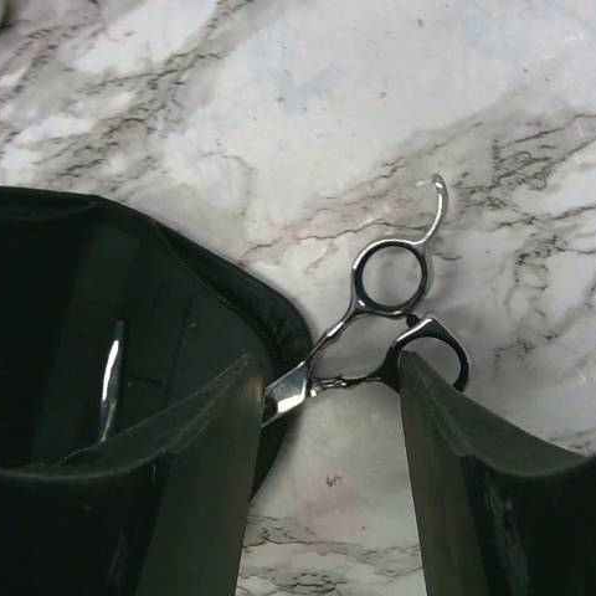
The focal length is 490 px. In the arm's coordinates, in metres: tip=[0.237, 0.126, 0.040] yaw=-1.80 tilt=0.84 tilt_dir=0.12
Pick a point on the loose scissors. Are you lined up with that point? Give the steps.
Loose scissors: at (347, 325)
Spot straight below the gripper: (359, 349)
Offset right in the image ≈ -0.005 m
Offset up in the image ≈ 0.008 m
Image right, in the arm's axes = (cos(yaw), sin(yaw)) = (cos(-1.80), sin(-1.80)) = (-0.227, -0.974)
Image up, in the arm's axes = (-sin(yaw), cos(yaw)) = (0.974, -0.227)
Move = offset right · image right + offset up · image up = -0.005 · (-0.227, -0.974) + 0.008 · (0.974, -0.227) = (0.009, 0.003) m
Goal = tip + move = (0.237, 0.126) + (0.009, 0.003) = (0.246, 0.129) m
Length of the move = √(0.009² + 0.003²) = 0.009 m
Lined up (within 0.02 m)? 0.009 < 0.02, so yes
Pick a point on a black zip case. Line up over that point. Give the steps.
Black zip case: at (61, 311)
Spot straight below the gripper: (359, 349)
Offset right in the image ≈ -0.127 m
Offset up in the image ≈ 0.011 m
Image right, in the arm's axes = (cos(yaw), sin(yaw)) = (cos(-1.80), sin(-1.80)) = (-0.227, -0.974)
Image up, in the arm's axes = (-sin(yaw), cos(yaw)) = (0.974, -0.227)
Move = offset right · image right + offset up · image up = -0.127 · (-0.227, -0.974) + 0.011 · (0.974, -0.227) = (0.040, 0.121) m
Goal = tip + move = (0.237, 0.126) + (0.040, 0.121) = (0.277, 0.247) m
Length of the move = √(0.040² + 0.121²) = 0.127 m
Lined up already (within 0.02 m)? 0.127 ≥ 0.02, so no
